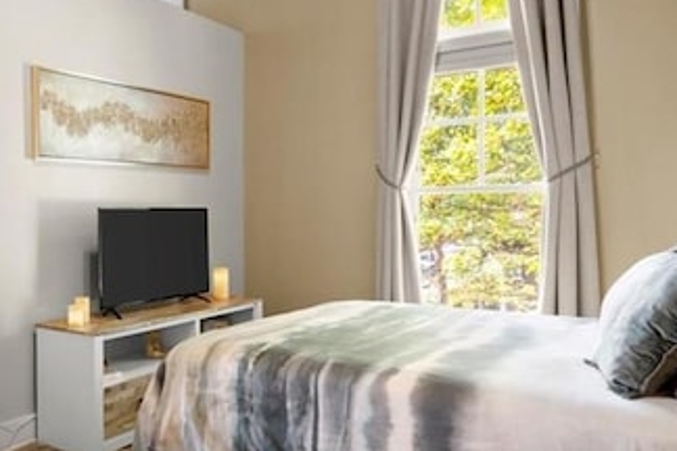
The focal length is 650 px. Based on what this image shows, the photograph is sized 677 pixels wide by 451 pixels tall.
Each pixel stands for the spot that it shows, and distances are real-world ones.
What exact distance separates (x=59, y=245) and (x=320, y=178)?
6.16 ft

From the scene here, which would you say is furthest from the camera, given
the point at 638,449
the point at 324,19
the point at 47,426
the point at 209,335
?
the point at 324,19

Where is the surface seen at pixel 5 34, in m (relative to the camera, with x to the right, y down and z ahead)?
(-1.72, -0.99, 3.10)

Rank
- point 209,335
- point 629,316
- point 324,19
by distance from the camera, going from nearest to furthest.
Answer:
point 629,316, point 209,335, point 324,19

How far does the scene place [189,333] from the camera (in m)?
3.82

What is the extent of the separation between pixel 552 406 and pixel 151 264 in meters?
2.60

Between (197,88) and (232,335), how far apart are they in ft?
8.40

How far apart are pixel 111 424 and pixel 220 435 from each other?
126 cm

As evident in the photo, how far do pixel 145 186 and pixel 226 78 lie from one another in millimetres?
1181

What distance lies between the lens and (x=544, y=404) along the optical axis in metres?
1.83

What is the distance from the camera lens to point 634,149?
147 inches

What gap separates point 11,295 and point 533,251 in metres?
2.95

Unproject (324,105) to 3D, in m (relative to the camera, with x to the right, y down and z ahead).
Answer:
(-0.12, -0.84, 4.57)

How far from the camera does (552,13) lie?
3.77 metres

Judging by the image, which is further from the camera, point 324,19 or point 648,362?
point 324,19

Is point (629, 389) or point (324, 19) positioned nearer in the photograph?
point (629, 389)

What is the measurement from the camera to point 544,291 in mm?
3820

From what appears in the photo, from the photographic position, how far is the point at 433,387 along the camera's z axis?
196 centimetres

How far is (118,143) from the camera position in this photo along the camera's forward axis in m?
3.80

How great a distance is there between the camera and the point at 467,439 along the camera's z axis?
1868mm

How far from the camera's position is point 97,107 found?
365 centimetres

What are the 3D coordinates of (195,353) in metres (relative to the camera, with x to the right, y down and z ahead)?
(-0.52, 0.46, 2.30)

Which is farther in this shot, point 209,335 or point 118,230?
point 118,230
